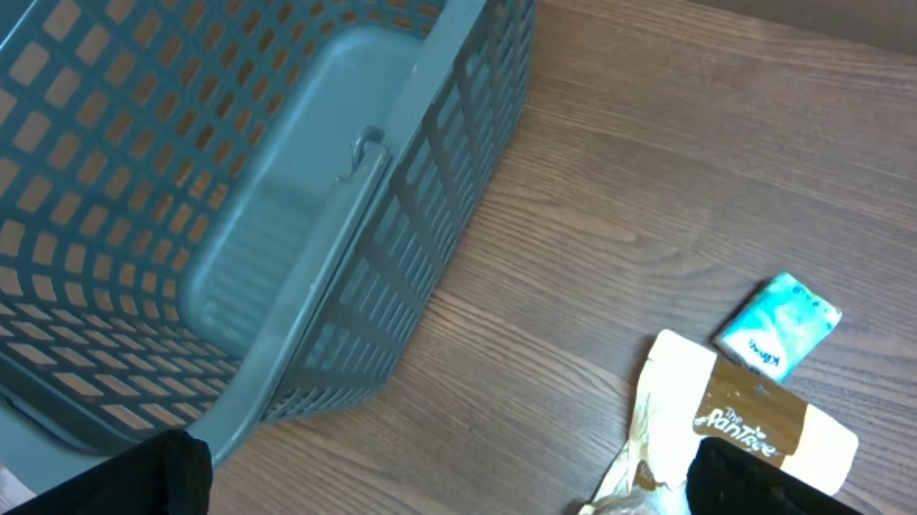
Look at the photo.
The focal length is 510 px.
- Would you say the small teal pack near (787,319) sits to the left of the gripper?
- No
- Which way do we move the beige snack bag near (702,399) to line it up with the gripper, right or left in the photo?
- Left
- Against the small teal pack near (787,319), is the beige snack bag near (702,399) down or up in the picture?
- Down
